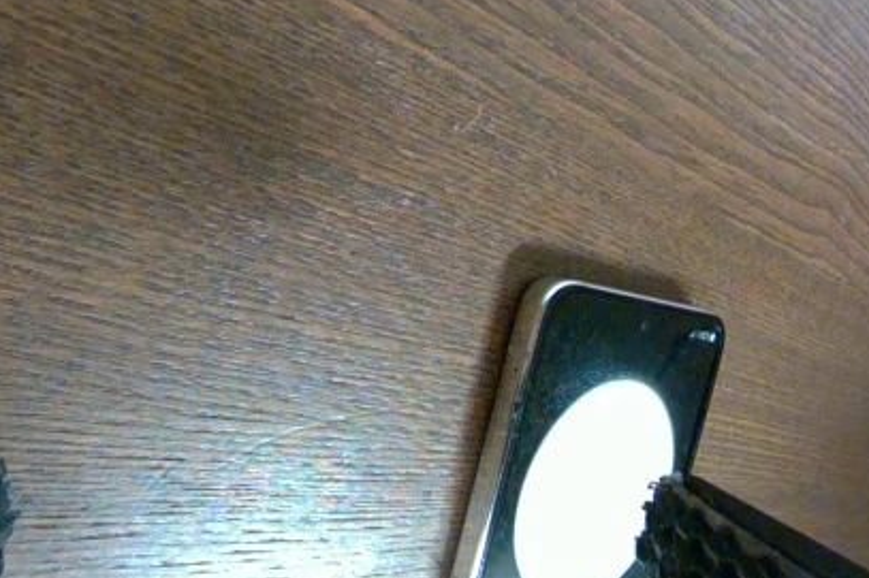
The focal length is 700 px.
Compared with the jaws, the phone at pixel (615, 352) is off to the right.
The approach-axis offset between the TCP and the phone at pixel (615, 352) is 6.3 centimetres.
